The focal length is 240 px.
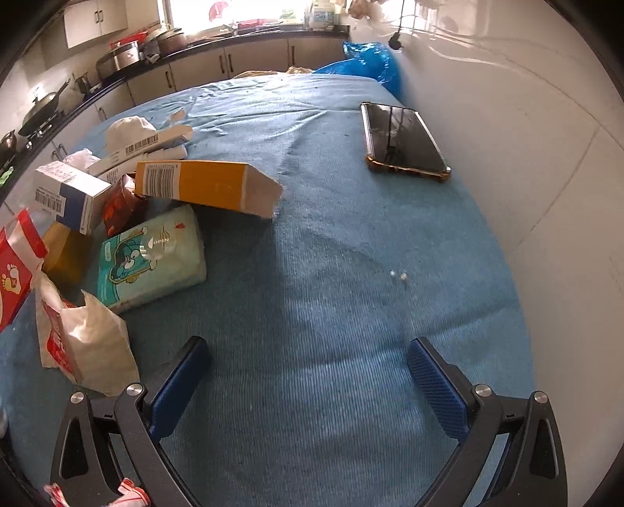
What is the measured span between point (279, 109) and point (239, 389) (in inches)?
12.01

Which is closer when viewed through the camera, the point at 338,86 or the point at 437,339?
the point at 437,339

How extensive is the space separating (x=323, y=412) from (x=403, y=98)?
695 millimetres

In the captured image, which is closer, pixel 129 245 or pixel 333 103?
pixel 129 245

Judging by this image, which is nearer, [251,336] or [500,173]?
[251,336]

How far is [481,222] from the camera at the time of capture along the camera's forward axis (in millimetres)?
161

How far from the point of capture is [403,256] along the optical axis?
0.472 ft

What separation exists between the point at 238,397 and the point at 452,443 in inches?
4.42

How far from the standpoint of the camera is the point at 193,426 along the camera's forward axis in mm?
89

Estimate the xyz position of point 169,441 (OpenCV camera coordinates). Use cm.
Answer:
(-7.0, 8.7, 8.3)

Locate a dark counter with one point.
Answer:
[249,35]

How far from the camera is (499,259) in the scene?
0.142 m

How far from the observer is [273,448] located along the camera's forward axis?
87mm

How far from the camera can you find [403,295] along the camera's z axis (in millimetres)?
130

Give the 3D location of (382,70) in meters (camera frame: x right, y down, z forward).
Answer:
(0.214, -0.572, 0.488)

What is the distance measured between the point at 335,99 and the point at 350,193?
0.718ft

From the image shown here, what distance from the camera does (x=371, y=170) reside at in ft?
0.623

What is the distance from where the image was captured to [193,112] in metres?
0.271
